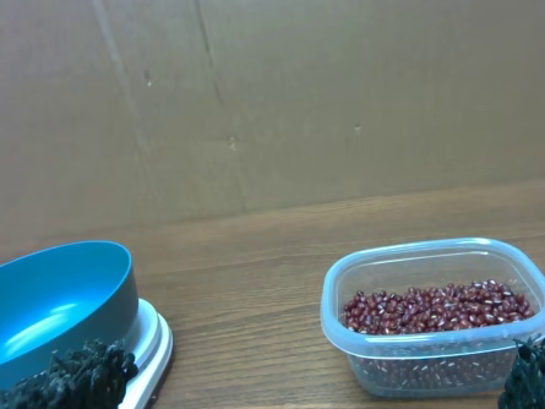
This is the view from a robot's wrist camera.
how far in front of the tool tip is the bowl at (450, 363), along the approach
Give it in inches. About 4.9 in.
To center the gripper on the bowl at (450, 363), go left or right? Right for the bowl at (450, 363).
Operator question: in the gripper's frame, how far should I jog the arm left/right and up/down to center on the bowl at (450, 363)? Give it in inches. Go 3.3 in to the right and 4.8 in down.
